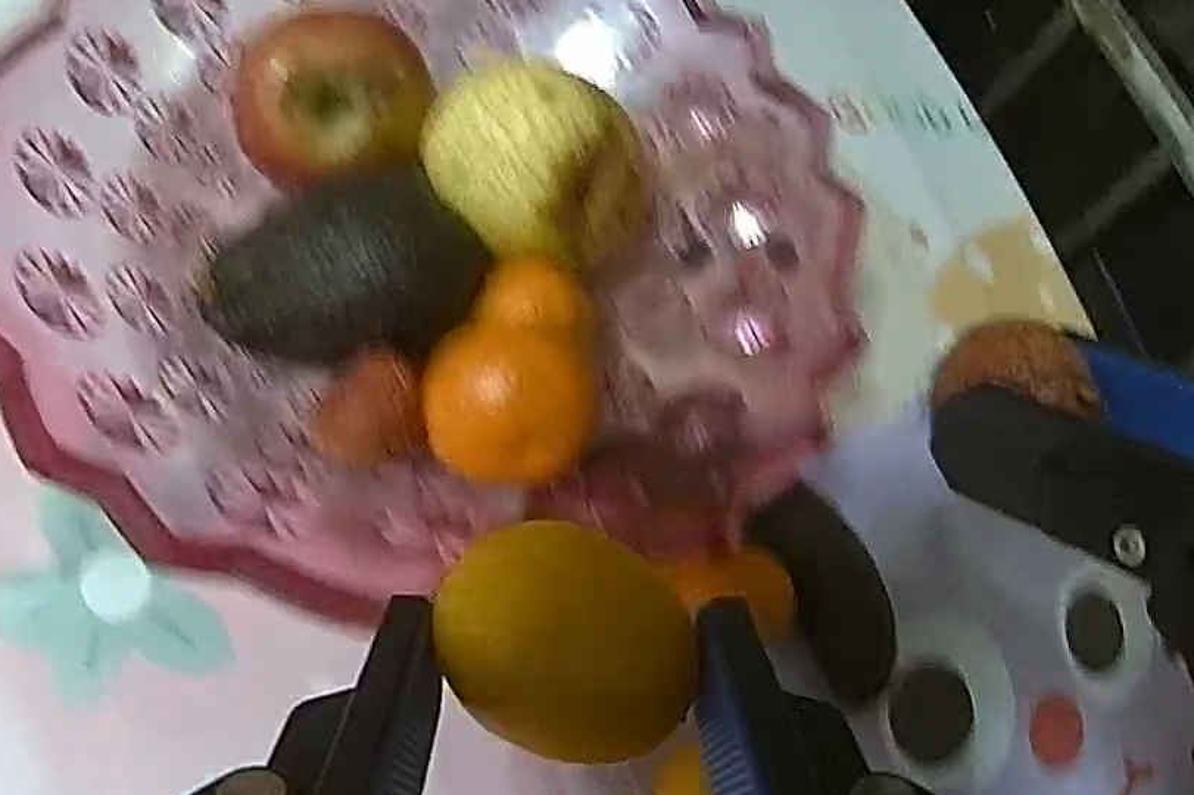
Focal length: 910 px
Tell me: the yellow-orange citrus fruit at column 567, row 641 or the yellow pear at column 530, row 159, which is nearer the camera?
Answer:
The yellow-orange citrus fruit
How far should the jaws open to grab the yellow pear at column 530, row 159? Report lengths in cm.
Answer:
7.3 cm
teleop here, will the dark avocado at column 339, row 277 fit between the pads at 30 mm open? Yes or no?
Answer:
No
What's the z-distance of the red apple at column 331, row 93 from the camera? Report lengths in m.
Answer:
0.261 m
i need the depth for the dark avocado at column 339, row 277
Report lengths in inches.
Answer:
9.4 in
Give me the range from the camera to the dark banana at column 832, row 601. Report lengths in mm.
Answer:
272 mm
